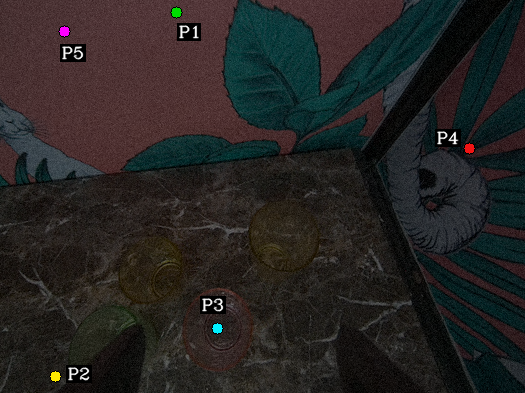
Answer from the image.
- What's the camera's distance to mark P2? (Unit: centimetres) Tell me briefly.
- About 29.5 centimetres.
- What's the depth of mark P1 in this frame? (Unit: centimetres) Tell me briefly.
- About 27.8 centimetres from the camera.
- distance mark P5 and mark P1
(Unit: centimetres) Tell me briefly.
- Around 13.7 centimetres, point to point.
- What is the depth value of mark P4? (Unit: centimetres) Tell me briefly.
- Roughly 37.2 centimetres from the viewpoint.
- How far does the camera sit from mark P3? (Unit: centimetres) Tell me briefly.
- 34.4 centimetres, roughly.
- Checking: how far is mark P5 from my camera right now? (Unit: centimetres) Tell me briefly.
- Approximately 26.4 centimetres.
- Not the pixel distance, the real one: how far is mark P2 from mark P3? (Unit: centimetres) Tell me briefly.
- roughly 24.0 centimetres
